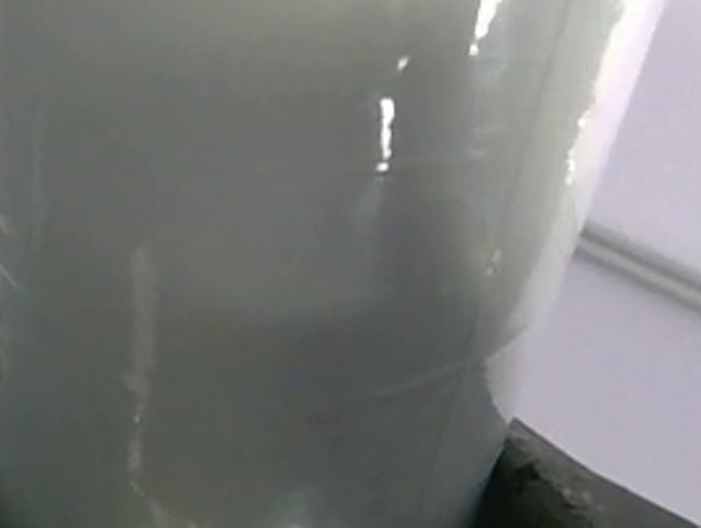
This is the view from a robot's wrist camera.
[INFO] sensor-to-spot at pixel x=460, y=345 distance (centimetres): 8.9
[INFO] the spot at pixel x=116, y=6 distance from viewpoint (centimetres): 6.5
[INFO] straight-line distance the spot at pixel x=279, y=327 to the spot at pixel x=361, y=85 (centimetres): 2.1
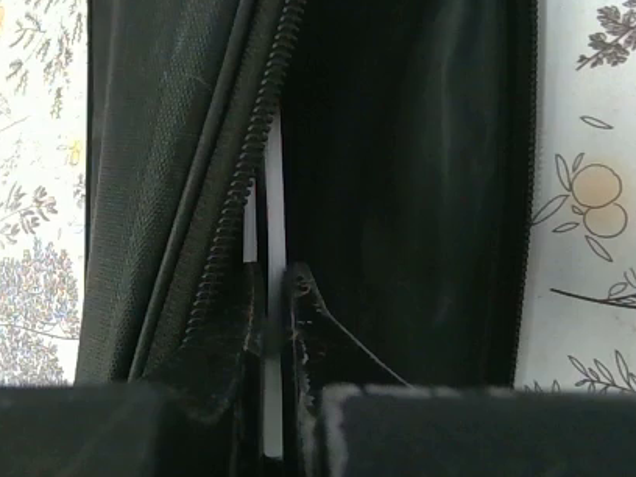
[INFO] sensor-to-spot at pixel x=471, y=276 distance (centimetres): 15.9
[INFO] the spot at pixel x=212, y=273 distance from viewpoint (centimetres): 11.8
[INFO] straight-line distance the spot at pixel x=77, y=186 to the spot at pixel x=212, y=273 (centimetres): 20.4
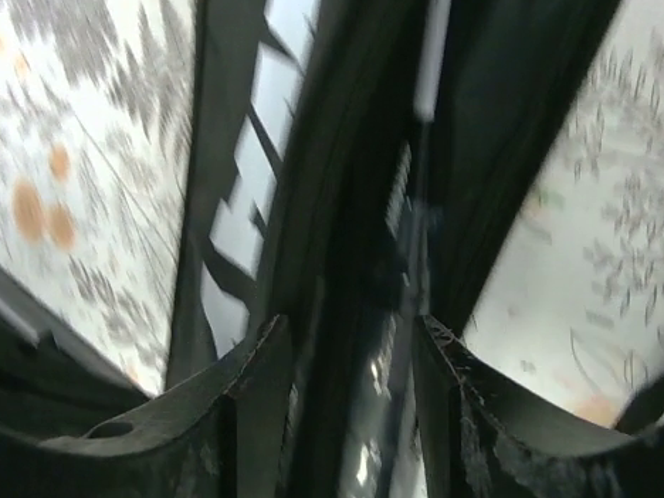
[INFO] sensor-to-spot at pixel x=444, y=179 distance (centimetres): 18.0
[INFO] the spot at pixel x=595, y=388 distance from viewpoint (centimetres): 16.7
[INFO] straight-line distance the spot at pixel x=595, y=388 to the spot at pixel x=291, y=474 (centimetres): 10.4
